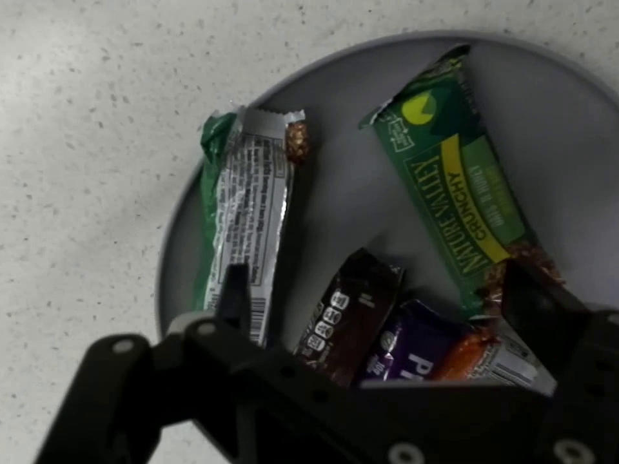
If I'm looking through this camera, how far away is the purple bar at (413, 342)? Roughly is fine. About 228 mm
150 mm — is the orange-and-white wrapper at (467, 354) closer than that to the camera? No
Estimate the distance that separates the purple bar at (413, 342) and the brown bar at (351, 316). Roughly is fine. About 32 mm
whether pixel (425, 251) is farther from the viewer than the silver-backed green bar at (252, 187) Yes
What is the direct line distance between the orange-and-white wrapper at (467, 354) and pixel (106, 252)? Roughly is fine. About 182 mm
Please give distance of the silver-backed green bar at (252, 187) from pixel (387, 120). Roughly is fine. About 66 mm
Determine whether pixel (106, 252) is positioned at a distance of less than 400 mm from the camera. Yes
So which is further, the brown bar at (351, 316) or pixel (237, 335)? The brown bar at (351, 316)
